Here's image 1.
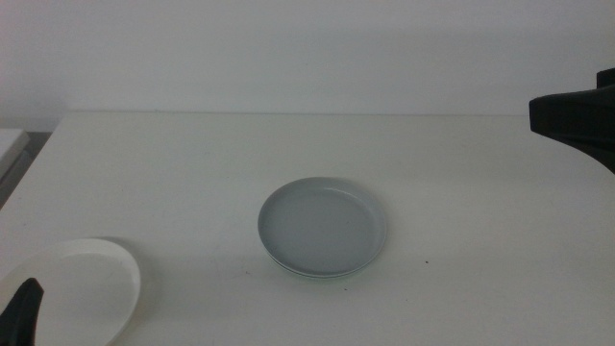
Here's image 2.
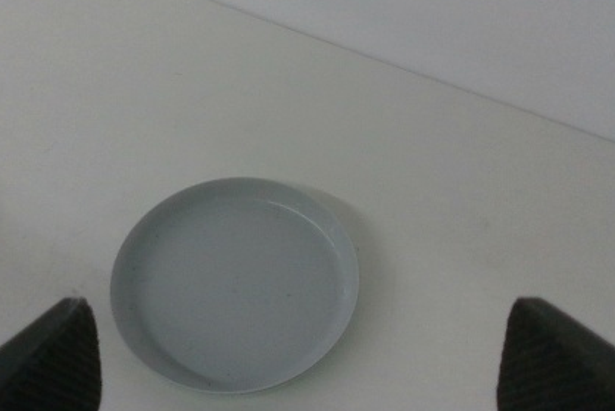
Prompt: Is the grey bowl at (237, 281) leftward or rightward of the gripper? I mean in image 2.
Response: left

